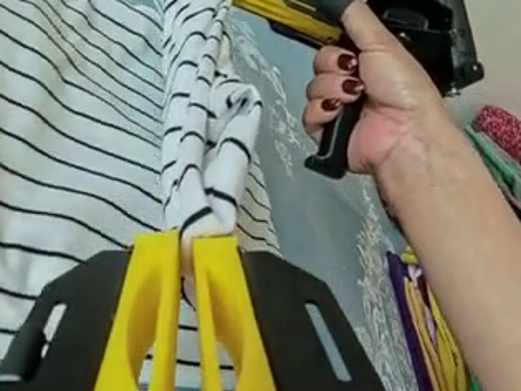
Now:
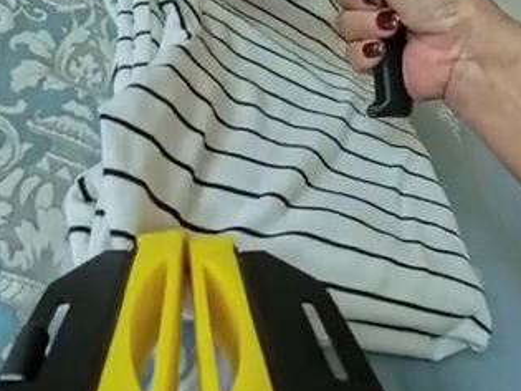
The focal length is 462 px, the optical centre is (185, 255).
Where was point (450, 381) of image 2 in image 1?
out of view
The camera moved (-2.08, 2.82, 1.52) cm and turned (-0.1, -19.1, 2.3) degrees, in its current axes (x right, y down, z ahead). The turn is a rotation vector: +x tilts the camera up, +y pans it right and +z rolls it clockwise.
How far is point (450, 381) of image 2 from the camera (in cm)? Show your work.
Match in image 1: out of view, so can't triangulate
Depth by eye ~ 35.2 cm
